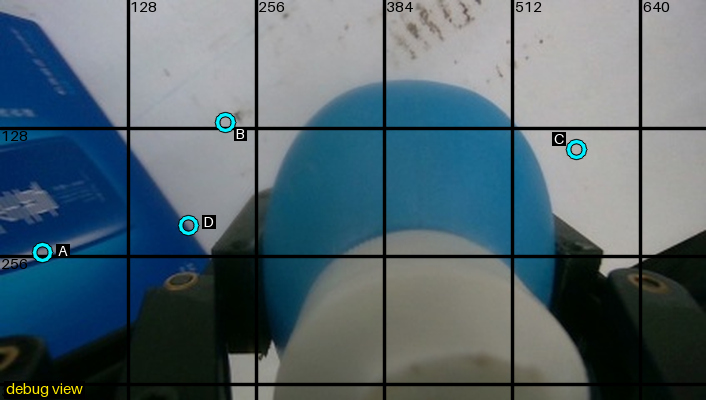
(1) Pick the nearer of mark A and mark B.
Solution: It's mark A.
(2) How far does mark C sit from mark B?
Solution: Straight line: 25.7 cm.
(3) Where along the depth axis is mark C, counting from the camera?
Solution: That's 26.2 cm.
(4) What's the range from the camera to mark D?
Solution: The camera is 28.4 cm from mark D.
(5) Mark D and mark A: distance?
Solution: Just about 11.4 cm.
